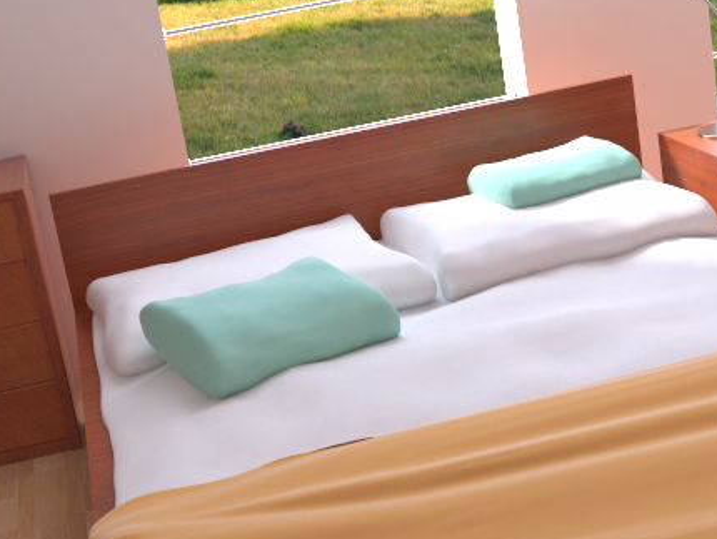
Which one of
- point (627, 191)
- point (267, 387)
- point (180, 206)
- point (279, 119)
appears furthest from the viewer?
point (279, 119)

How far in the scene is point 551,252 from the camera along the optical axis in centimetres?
305

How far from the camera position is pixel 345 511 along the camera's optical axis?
6.85 feet

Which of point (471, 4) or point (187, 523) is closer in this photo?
point (187, 523)

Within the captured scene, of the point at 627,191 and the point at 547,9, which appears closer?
the point at 627,191

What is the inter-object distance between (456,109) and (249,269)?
972mm

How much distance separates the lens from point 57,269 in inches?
145

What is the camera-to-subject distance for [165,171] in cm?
342

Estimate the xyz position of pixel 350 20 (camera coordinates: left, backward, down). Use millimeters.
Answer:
(30, -5789, -976)

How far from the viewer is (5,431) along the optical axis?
131 inches

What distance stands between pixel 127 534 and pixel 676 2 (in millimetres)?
2349

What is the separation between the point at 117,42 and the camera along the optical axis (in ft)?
11.7

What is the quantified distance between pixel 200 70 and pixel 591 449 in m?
3.80

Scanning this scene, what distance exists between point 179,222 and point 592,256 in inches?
38.8

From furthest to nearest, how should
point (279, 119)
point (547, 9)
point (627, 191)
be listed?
point (279, 119) → point (547, 9) → point (627, 191)

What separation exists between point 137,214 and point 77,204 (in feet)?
0.46

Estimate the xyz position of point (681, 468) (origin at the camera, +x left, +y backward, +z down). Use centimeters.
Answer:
(-44, -206, 27)

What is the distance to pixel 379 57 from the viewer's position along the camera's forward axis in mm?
5849

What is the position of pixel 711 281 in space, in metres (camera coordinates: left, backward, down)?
(-0.68, -2.87, 0.02)

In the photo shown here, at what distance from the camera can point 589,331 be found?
2685 mm

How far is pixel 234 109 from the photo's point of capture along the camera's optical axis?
578 cm

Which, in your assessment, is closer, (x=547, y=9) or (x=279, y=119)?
(x=547, y=9)

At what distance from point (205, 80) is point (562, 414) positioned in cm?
368
